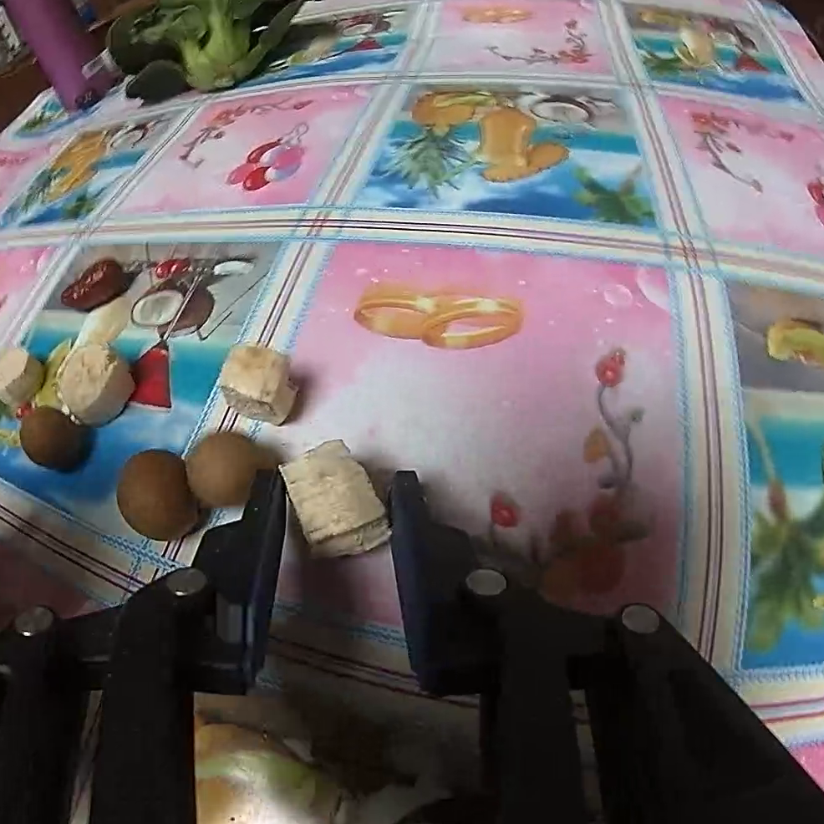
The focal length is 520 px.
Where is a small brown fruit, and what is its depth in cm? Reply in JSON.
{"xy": [223, 463], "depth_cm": 12.1}
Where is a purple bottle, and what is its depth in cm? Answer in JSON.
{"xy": [74, 52], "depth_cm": 38.5}
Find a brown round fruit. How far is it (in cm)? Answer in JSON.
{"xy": [154, 496], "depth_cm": 12.0}
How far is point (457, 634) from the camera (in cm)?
7.1
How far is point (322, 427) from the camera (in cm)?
14.2
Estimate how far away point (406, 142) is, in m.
0.221
